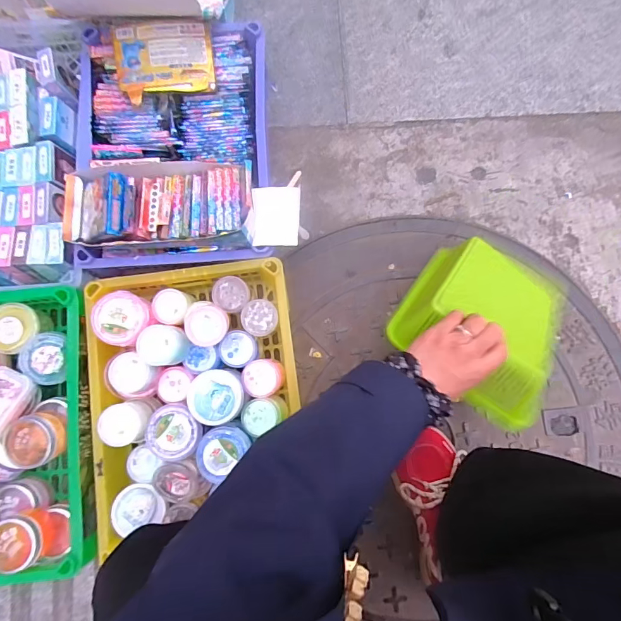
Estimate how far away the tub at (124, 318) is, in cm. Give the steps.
Edges: (90, 318), (151, 319)
Physical size ≈ 8.6 cm
Apparent size = sqrt((151 - 90)^2 + (319 - 318)^2) = 61 px
Focal length ≈ 410 px
Depth = focal length * physical size / apparent size = 410 * 8.6 / 61 = 57.8 cm
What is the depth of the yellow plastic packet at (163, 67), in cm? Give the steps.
Edges: (114, 62), (214, 62)
Physical size ≈ 15.6 cm
Apparent size = 214 - 114 = 100 px
Depth = focal length * physical size / apparent size = 410 * 15.6 / 100 = 64.0 cm
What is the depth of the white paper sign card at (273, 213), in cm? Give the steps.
Edges: (275, 187), (275, 246)
Physical size ≈ 8.7 cm
Apparent size = 246 - 187 = 59 px
Depth = focal length * physical size / apparent size = 410 * 8.7 / 59 = 60.5 cm
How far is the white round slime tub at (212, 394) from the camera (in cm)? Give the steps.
Edges: (186, 398), (245, 398)
Physical size ≈ 8.1 cm
Apparent size = 245 - 186 = 59 px
Depth = focal length * physical size / apparent size = 410 * 8.1 / 59 = 56.3 cm
